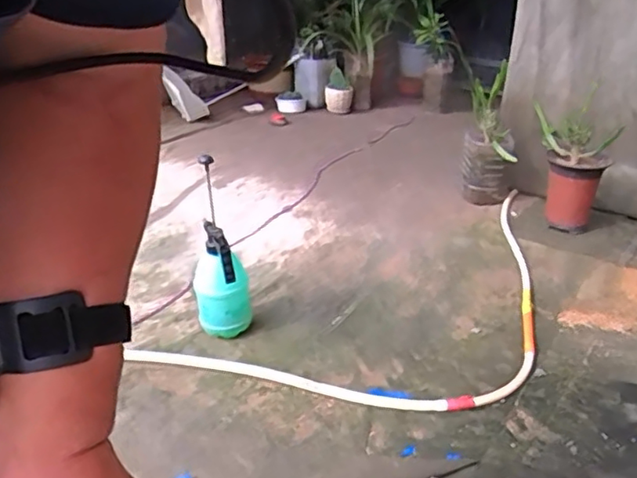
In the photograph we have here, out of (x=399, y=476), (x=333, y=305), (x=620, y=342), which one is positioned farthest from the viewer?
(x=333, y=305)

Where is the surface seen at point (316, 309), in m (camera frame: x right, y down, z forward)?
(-0.001, 0.190, 1.573)

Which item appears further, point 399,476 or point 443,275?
point 443,275

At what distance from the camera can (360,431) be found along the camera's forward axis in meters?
1.150

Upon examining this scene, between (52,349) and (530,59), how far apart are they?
2.019 meters

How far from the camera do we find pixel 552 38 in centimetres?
195.4

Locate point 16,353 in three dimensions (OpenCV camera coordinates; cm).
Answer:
(-14.5, 5.6, 30.4)

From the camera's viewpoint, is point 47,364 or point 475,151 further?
point 475,151

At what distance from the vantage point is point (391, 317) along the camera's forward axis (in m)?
1.501

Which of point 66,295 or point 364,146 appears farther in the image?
point 364,146

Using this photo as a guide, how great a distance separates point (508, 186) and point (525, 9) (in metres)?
0.625

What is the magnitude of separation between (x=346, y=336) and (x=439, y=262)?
0.368 metres

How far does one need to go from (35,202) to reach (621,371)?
1.199 meters

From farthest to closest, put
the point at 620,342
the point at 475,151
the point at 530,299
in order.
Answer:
1. the point at 475,151
2. the point at 530,299
3. the point at 620,342

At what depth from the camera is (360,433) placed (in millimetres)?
1144

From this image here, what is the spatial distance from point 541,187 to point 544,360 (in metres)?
0.744

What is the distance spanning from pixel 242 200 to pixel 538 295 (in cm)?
106.9

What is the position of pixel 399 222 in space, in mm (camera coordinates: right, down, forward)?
(265, -52, 1892)

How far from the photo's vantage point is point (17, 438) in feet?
0.996

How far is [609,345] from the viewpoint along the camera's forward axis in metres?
1.217

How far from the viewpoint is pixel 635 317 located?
1281mm

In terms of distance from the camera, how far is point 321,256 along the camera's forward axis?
1769 millimetres

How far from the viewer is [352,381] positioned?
1312mm
